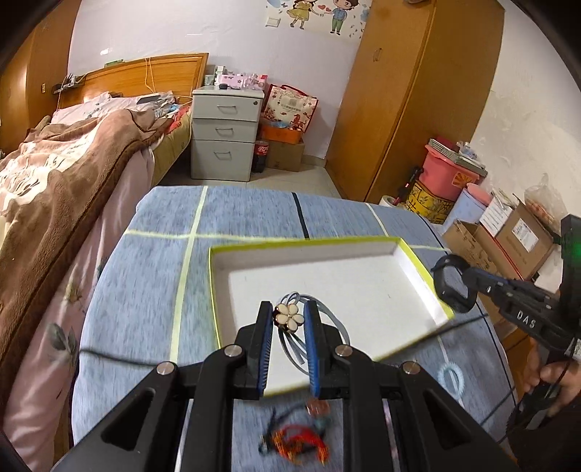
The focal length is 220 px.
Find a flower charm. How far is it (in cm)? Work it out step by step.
Pixel: (287, 317)
Edges: (276, 306), (298, 326)
Size in the image = √((298 − 276)² + (326 − 306)²) = 30 px
Physical size ≈ 1.7 cm
Distance = focal length × physical size ÷ size in the image = 220 × 1.7 ÷ 30 = 12.5 cm
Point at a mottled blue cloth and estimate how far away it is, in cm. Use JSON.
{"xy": [154, 279], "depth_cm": 21.3}
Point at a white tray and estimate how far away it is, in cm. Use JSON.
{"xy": [374, 282], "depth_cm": 28.0}
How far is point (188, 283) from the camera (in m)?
0.22
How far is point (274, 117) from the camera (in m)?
1.35
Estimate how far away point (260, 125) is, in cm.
133.1
